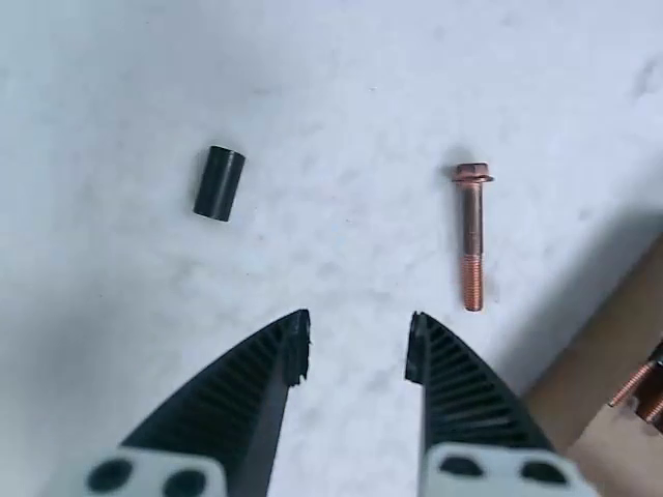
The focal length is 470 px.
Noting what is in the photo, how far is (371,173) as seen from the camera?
229mm

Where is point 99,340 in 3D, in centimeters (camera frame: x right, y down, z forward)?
(-12.0, 4.5, 23.1)

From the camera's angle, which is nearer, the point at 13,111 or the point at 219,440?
the point at 219,440

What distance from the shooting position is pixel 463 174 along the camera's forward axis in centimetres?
22.2

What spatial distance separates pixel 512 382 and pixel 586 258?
7.3 cm

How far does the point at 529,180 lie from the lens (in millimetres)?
230

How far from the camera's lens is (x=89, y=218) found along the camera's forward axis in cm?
22.7

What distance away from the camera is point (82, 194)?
22.6cm

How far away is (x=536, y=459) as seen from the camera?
80 mm

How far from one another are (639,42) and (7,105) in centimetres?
30.5

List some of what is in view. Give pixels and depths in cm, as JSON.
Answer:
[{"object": "sleeve", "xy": [219, 183], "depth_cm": 21.4}, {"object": "copper bolt", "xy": [473, 236], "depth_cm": 22.2}, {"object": "box", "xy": [611, 425], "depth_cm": 23.8}]

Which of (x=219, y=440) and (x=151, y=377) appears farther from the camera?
(x=151, y=377)

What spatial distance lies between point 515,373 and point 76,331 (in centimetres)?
22.1

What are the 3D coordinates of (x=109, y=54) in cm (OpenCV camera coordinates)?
(-11.0, -9.2, 22.2)

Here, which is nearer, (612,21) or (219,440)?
(219,440)

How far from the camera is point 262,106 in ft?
0.741

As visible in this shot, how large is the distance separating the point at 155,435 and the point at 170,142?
0.573ft

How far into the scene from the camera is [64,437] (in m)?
0.234
